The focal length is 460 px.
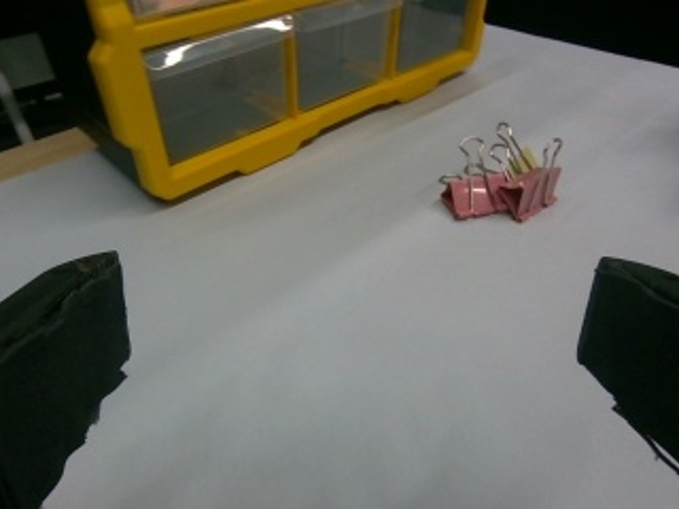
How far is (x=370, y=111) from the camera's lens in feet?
1.463

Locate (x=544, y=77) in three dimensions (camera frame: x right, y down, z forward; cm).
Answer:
(22.2, -19.3, 51.4)

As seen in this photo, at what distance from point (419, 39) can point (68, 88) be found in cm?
31.3

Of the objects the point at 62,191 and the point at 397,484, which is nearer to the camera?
the point at 397,484

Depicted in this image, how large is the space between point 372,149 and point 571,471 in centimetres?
27.3

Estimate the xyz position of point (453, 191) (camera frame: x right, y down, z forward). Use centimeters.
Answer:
(7.7, -4.3, 32.2)

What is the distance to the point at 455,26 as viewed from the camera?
0.478m

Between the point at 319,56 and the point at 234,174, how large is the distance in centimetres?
11.8

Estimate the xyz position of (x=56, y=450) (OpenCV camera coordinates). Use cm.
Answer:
(-4.2, 2.9, 6.5)

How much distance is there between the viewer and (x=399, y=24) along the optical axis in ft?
1.359

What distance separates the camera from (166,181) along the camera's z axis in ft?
1.012

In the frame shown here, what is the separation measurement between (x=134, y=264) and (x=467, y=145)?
28.6 cm

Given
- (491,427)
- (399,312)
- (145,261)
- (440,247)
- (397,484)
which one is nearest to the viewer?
(397,484)

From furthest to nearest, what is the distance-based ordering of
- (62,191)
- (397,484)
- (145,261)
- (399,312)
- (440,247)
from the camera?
(62,191)
(440,247)
(145,261)
(399,312)
(397,484)

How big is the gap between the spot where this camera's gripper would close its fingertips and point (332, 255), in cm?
17.9

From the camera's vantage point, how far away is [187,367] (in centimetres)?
22.7

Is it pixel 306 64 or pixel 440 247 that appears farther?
pixel 306 64

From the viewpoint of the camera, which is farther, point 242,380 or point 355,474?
point 242,380

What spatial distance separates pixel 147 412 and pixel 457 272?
190mm

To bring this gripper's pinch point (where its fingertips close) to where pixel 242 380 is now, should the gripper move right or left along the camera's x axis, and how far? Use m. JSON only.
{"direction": "left", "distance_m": 0.050}

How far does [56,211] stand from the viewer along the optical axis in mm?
316

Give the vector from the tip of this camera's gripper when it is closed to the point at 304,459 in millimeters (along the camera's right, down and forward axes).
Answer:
(-17, 81, 84)

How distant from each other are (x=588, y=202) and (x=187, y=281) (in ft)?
0.940

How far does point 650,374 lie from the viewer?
0.258ft

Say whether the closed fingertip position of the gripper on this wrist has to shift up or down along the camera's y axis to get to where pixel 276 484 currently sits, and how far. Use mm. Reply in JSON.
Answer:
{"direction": "down", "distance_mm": 88}

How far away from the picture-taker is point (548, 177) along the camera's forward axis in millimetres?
326

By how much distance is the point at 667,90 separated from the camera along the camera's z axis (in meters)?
0.497
